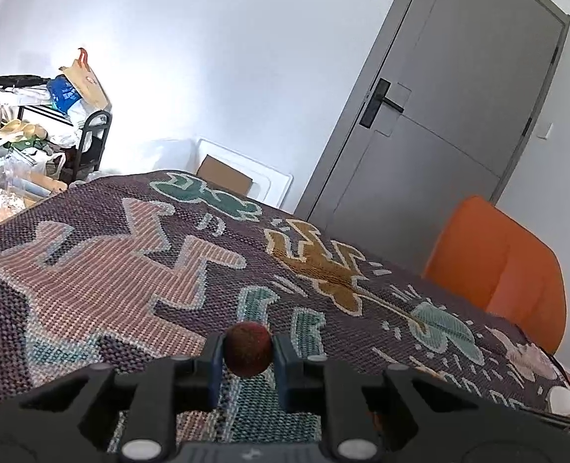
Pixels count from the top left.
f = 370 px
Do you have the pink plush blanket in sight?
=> No.
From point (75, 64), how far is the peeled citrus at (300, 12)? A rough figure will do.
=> Not visible.
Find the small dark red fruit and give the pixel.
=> (247, 348)
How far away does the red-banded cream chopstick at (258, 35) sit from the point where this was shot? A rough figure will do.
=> Not in this picture.
